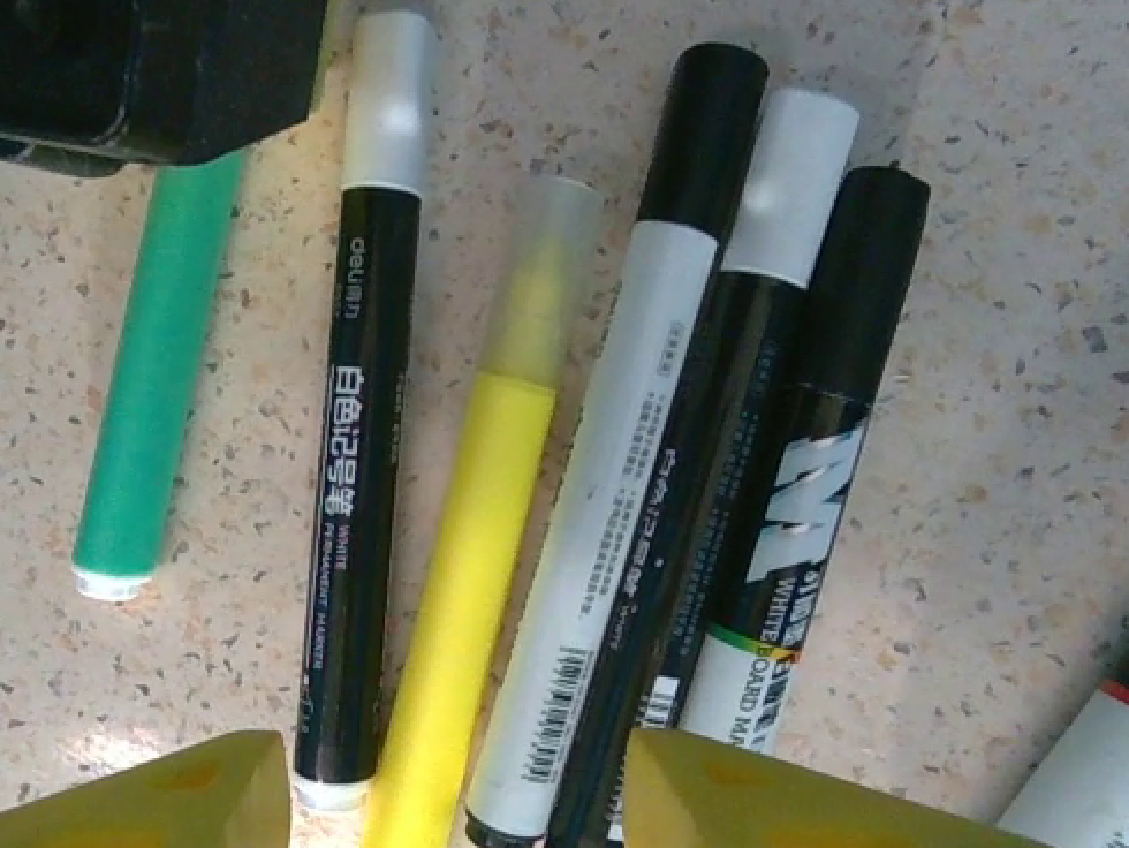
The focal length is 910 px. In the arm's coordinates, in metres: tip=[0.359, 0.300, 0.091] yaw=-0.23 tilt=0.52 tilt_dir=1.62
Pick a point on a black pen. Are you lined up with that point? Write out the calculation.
Black pen: pixel (342, 478)
Spot straight below the gripper: (510, 652)
Offset right in the image ≈ -0.029 m
Offset up in the image ≈ 0.030 m
Image right, in the arm's axes = (cos(yaw), sin(yaw)) = (cos(-0.23), sin(-0.23)) = (0.974, -0.228)
Image up, in the arm's axes = (-sin(yaw), cos(yaw)) = (0.228, 0.974)
Move = offset right × image right + offset up × image up = -0.029 × (0.974, -0.228) + 0.030 × (0.228, 0.974) = (-0.021, 0.036) m
New position = tip + move = (0.359, 0.300) + (-0.021, 0.036) = (0.338, 0.336) m
Length of the move = √((-0.021)² + 0.036²) = 0.042 m
Lined up (within 0.02 m)? 0.042 ≥ 0.02, so no
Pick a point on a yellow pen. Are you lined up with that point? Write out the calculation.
Yellow pen: pixel (475, 570)
Spot straight below the gripper: (510, 652)
Offset right in the image ≈ -0.005 m
Offset up in the image ≈ 0.014 m
Image right, in the arm's axes = (cos(yaw), sin(yaw)) = (cos(-0.23), sin(-0.23)) = (0.974, -0.228)
Image up, in the arm's axes = (-sin(yaw), cos(yaw)) = (0.228, 0.974)
Move = offset right × image right + offset up × image up = -0.005 × (0.974, -0.228) + 0.014 × (0.228, 0.974) = (-0.002, 0.015) m
New position = tip + move = (0.359, 0.300) + (-0.002, 0.015) = (0.357, 0.315) m
Length of the move = √((-0.002)² + 0.015²) = 0.015 m
Lined up (within 0.02 m)? 0.015 < 0.02, so yes
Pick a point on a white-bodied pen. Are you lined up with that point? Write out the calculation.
White-bodied pen: pixel (611, 547)
Spot straight below the gripper: (510, 652)
Offset right in the image ≈ 0.018 m
Offset up in the image ≈ 0.019 m
Image right, in the arm's axes = (cos(yaw), sin(yaw)) = (cos(-0.23), sin(-0.23)) = (0.974, -0.228)
Image up, in the arm's axes = (-sin(yaw), cos(yaw)) = (0.228, 0.974)
Move = offset right × image right + offset up × image up = 0.018 × (0.974, -0.228) + 0.019 × (0.228, 0.974) = (0.022, 0.014) m
New position = tip + move = (0.359, 0.300) + (0.022, 0.014) = (0.381, 0.314) m
Length of the move = √(0.022² + 0.014²) = 0.026 m
Lined up (within 0.02 m)? 0.026 ≥ 0.02, so no
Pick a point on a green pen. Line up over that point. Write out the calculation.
Green pen: pixel (162, 374)
Spot straight below the gripper: (510, 652)
Offset right in the image ≈ -0.064 m
Offset up in the image ≈ 0.050 m
Image right, in the arm's axes = (cos(yaw), sin(yaw)) = (cos(-0.23), sin(-0.23)) = (0.974, -0.228)
Image up, in the arm's axes = (-sin(yaw), cos(yaw)) = (0.228, 0.974)
Move = offset right × image right + offset up × image up = -0.064 × (0.974, -0.228) + 0.050 × (0.228, 0.974) = (-0.051, 0.063) m
New position = tip + move = (0.359, 0.300) + (-0.051, 0.063) = (0.308, 0.363) m
Length of the move = √((-0.051)² + 0.063²) = 0.081 m
Lined up to begin with (within 0.02 m)? 0.081 ≥ 0.02, so no
